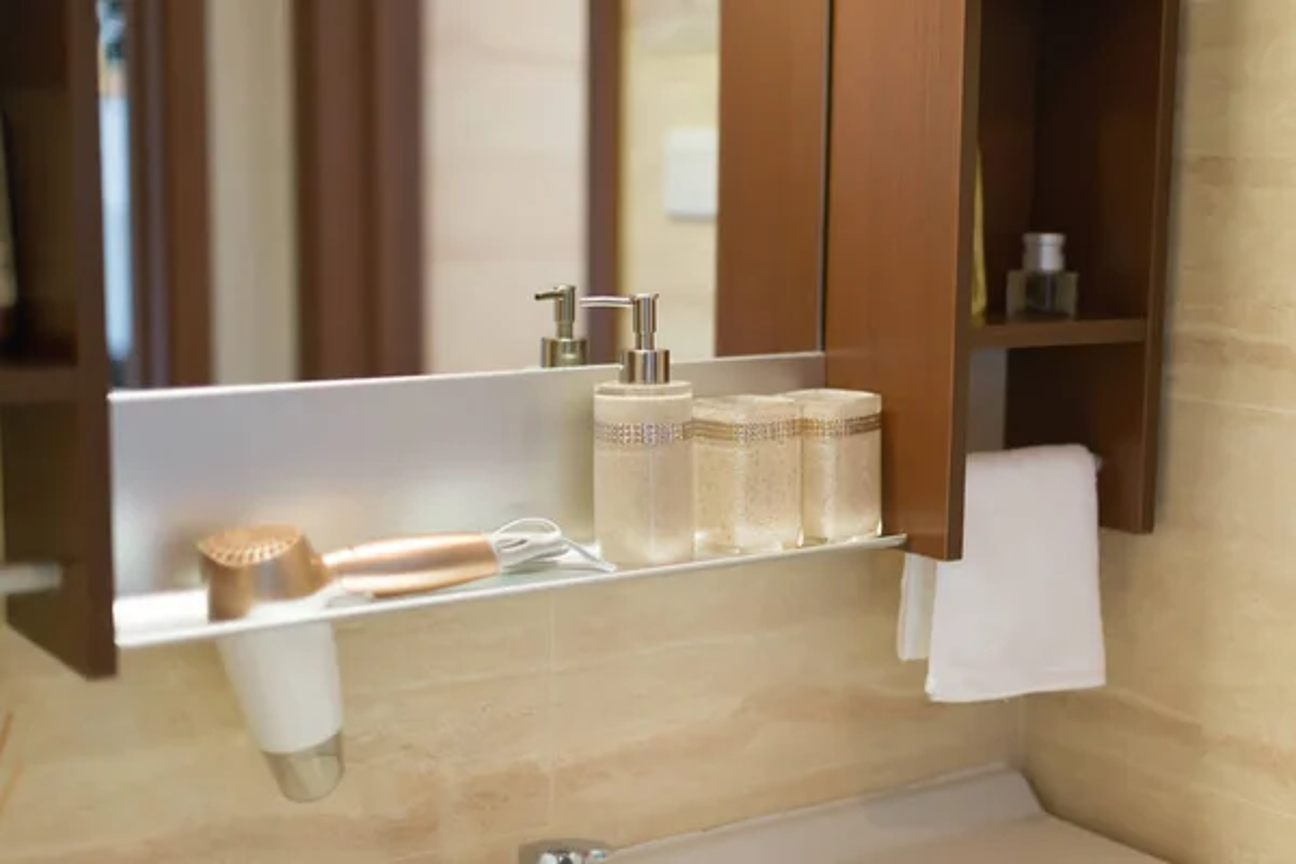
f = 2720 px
I'm wondering whether the soap dispenser near <642, 450> is less wide than 0.2 ft.
a: No b: Yes
a: No

I'm wondering whether the folded hanging towel near <1020, 582> is less wide than 0.3 ft.
a: Yes b: No
b: No

The folded hanging towel near <1020, 582> — real length?
a: 0.3 ft b: 0.8 ft c: 0.2 ft d: 0.5 ft
b: 0.8 ft

Please tell me how long the soap dispenser near <642, 450> is.
a: 0.7 ft b: 0.3 ft c: 0.5 ft
a: 0.7 ft

